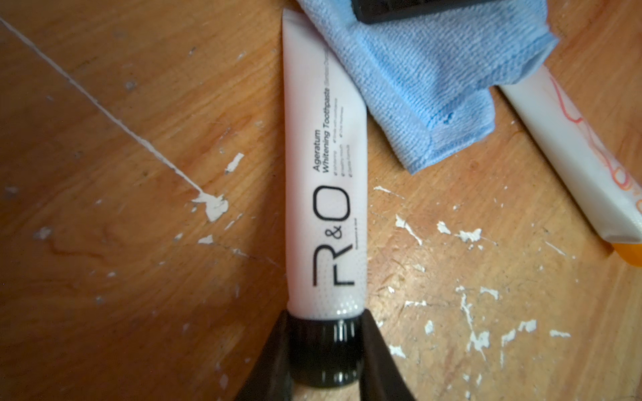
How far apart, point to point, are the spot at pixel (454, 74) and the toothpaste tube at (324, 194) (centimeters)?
8.8 cm.

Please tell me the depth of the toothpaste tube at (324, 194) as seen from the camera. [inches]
3.5 in.

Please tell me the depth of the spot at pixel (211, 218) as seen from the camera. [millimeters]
98 mm.

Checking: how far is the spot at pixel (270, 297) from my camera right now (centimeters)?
10.0 cm.

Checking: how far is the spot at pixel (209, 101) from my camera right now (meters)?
0.104 m.

